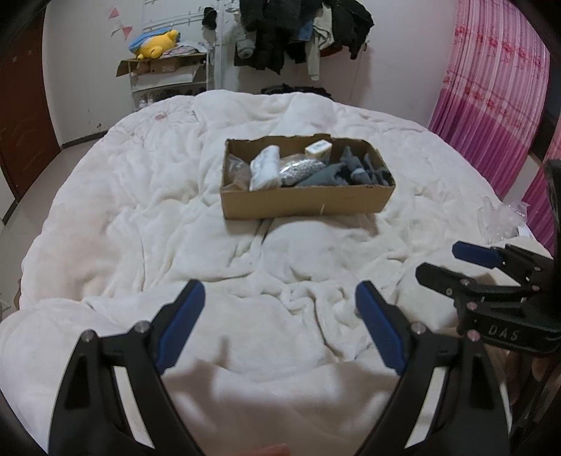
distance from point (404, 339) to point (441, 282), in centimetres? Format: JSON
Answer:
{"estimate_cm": 7.6}
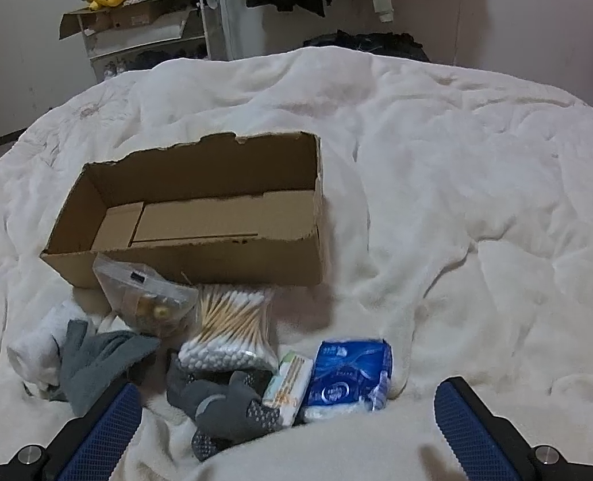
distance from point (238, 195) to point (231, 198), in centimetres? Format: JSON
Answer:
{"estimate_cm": 0.8}
